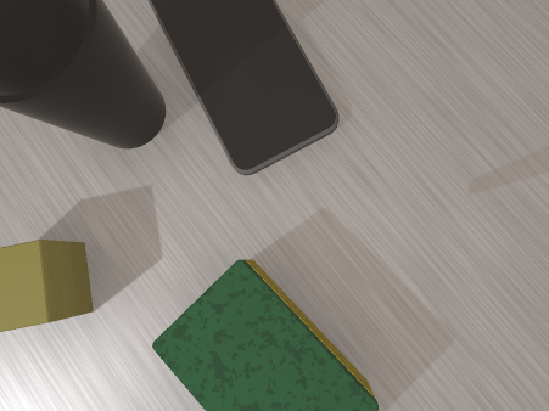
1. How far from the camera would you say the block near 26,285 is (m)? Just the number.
0.206
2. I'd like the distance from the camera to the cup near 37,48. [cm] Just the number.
20.6
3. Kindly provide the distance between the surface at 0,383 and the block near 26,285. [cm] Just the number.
8.6
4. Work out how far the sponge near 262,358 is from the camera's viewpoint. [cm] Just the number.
19.6
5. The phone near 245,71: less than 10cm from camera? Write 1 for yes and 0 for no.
0
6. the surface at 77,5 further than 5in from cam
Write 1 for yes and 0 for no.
1
